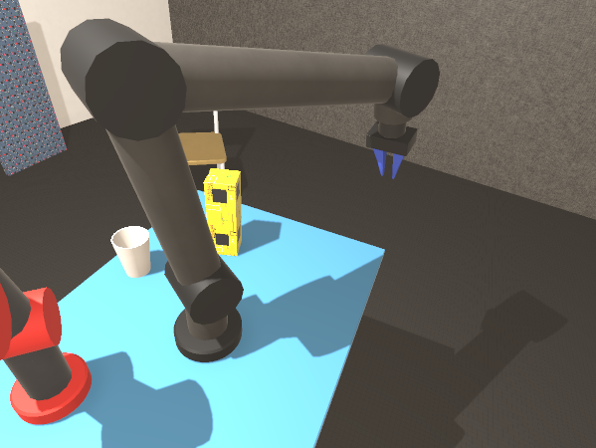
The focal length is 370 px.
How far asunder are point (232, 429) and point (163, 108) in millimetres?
526

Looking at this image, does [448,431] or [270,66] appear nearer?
[270,66]

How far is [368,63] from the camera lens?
60.4cm

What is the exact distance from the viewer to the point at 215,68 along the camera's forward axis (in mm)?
446

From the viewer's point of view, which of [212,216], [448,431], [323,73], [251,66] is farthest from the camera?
[448,431]

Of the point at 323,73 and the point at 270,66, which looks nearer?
the point at 270,66

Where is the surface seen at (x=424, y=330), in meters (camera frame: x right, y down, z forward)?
(0.668, 0.561, 1.974)

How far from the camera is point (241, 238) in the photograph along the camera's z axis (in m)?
1.008

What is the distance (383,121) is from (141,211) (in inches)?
88.43

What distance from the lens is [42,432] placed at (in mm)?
603

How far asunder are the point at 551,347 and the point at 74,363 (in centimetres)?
218.5

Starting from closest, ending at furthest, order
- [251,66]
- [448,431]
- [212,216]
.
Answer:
1. [251,66]
2. [212,216]
3. [448,431]

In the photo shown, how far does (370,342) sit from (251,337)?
1.253 m

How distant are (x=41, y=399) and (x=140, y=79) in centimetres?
55.7

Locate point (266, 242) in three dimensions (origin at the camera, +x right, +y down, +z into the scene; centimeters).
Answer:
(-8.8, 5.1, 102.2)

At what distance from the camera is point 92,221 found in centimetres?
246.1

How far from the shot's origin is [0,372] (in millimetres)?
676

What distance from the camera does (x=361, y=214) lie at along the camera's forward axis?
2.770m

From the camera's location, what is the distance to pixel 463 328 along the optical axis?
2006 mm

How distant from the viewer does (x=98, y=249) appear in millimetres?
2258

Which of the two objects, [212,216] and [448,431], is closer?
[212,216]

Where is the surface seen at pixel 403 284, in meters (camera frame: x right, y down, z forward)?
(0.630, 0.360, 2.231)

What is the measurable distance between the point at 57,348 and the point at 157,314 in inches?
8.81
